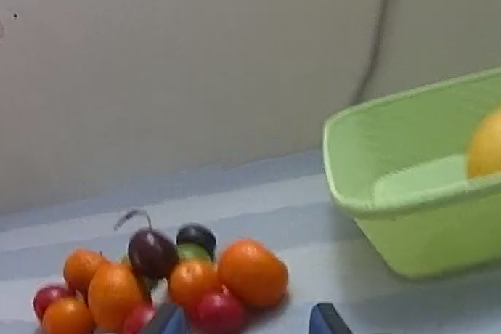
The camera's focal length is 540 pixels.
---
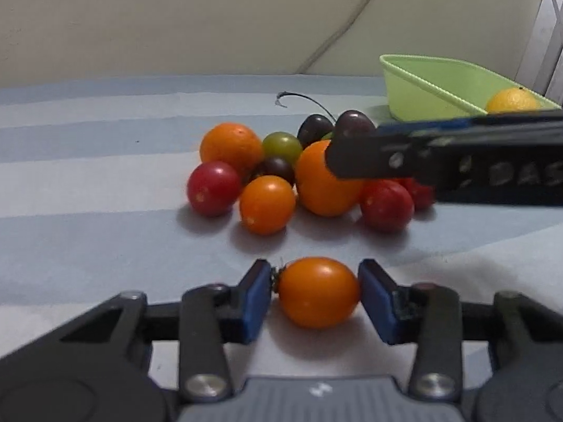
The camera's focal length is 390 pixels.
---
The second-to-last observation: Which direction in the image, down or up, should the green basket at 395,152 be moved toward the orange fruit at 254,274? down
